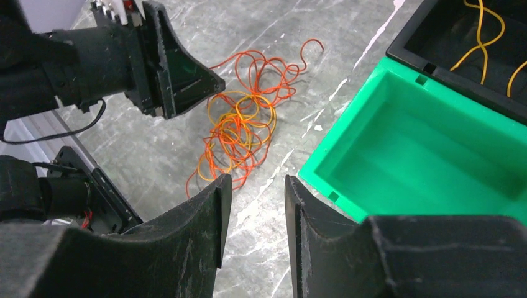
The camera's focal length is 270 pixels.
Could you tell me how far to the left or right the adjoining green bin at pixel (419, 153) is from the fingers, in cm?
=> right by 15.5cm
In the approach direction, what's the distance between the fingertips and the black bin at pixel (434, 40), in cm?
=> 17.7cm
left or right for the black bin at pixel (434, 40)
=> right
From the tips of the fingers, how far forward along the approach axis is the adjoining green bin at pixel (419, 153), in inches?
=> 3.3in
